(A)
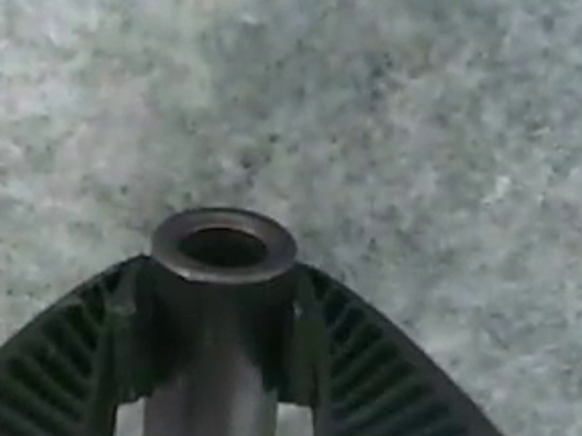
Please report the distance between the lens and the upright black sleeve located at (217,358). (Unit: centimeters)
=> I'd say 11.5 cm.
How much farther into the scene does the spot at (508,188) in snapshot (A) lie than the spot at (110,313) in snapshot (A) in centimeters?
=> Estimated 2.1 cm.
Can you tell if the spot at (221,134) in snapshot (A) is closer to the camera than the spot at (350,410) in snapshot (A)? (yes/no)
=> No
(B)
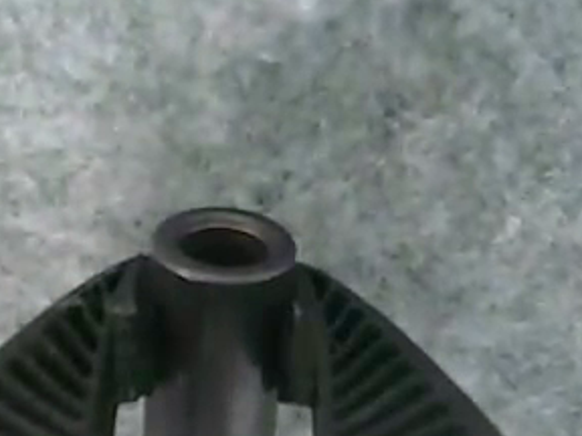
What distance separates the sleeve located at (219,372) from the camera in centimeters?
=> 11.6 cm from the camera.
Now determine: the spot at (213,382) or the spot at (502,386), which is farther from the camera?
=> That would be the spot at (502,386).
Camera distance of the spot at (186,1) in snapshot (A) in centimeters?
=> I'd say 12.5 cm.
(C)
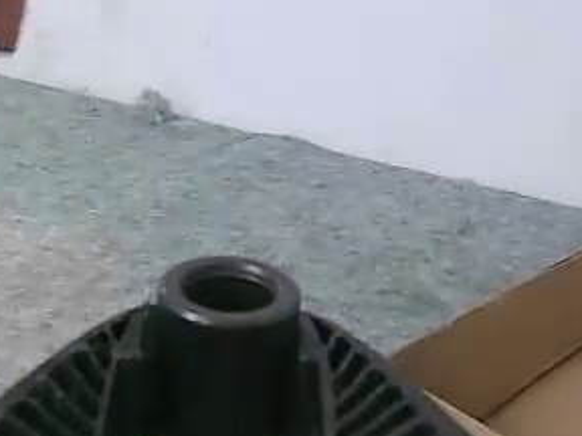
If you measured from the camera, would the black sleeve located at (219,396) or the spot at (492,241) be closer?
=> Closer: the black sleeve located at (219,396)
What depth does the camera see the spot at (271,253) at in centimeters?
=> Around 39.1 cm.
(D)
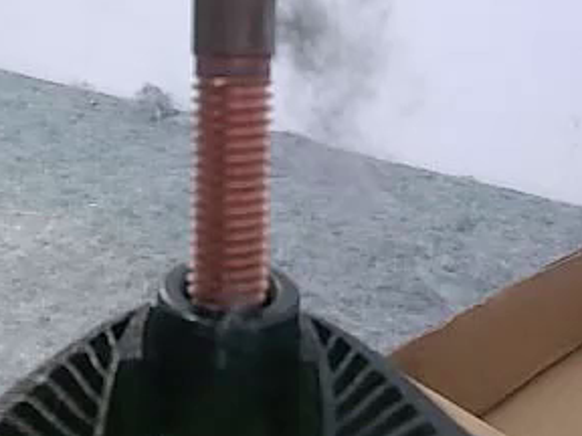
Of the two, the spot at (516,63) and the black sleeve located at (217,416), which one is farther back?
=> The spot at (516,63) is deeper.
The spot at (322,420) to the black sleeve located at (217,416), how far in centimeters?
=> Looks like 1.6 cm.
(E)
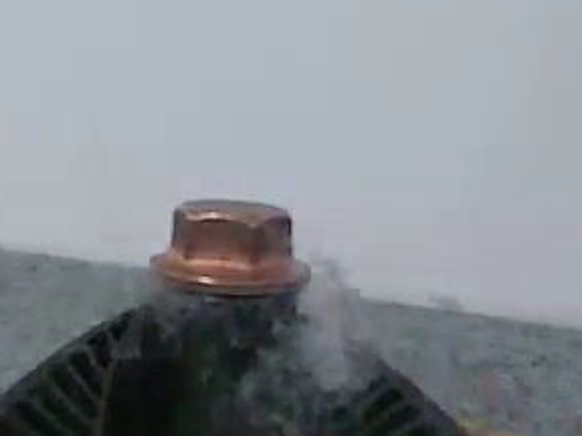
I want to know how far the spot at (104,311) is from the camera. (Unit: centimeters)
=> Estimated at 36.7 cm.
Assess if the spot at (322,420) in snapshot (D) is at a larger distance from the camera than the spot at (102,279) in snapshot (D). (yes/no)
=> No
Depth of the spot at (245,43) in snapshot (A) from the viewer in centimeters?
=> 12.7 cm, roughly.
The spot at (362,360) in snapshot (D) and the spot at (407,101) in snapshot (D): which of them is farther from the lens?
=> The farther one is the spot at (407,101) in snapshot (D).
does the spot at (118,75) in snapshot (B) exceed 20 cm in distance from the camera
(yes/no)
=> No
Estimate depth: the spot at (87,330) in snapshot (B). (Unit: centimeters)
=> Depth: 11.2 cm.
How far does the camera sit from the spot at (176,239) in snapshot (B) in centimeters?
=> The spot at (176,239) in snapshot (B) sits about 11.8 cm away.
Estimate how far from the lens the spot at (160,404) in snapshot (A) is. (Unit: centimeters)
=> Looks like 12.2 cm.
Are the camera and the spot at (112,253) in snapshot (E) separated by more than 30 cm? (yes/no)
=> Yes
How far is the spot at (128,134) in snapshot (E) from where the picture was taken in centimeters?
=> I'd estimate 37.6 cm.
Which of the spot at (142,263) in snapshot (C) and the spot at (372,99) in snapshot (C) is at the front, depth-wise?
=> It's the spot at (142,263) in snapshot (C).
